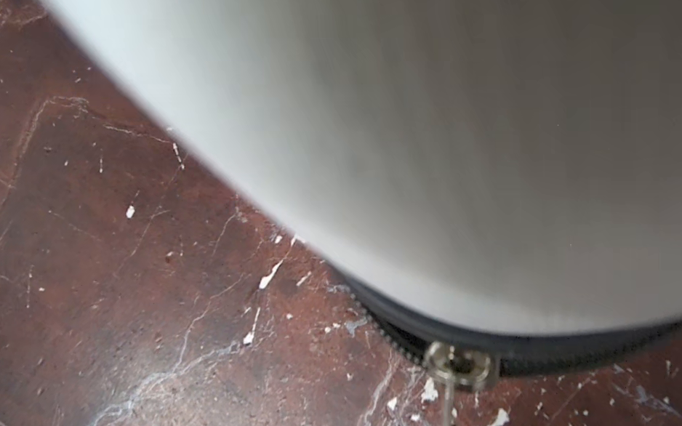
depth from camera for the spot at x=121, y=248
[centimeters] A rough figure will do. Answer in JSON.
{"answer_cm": 25}

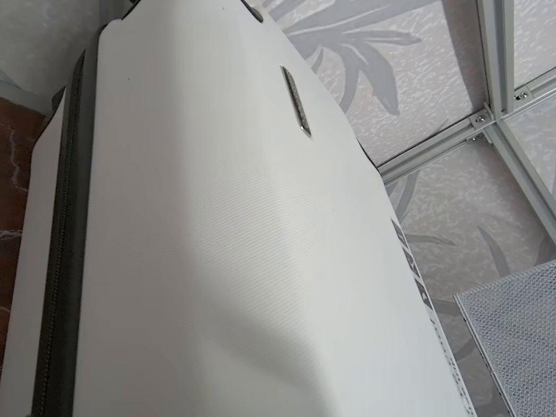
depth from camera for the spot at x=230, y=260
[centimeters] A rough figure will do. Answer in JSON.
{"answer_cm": 13}

